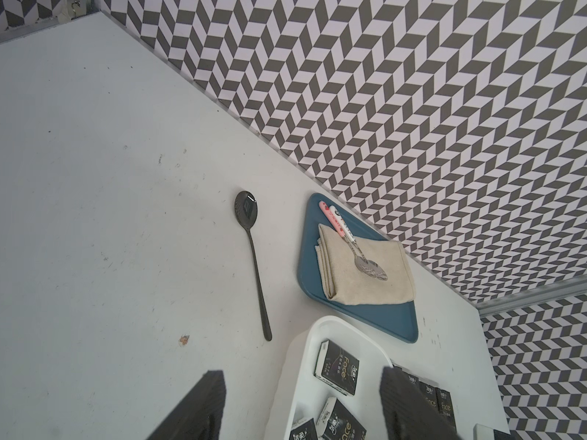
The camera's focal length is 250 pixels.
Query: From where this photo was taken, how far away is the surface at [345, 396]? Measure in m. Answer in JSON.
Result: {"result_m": 0.353}
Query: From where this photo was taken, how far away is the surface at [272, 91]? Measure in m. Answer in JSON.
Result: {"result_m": 0.457}
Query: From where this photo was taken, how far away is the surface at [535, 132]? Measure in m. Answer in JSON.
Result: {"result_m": 0.453}
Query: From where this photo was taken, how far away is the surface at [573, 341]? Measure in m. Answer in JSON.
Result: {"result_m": 0.636}
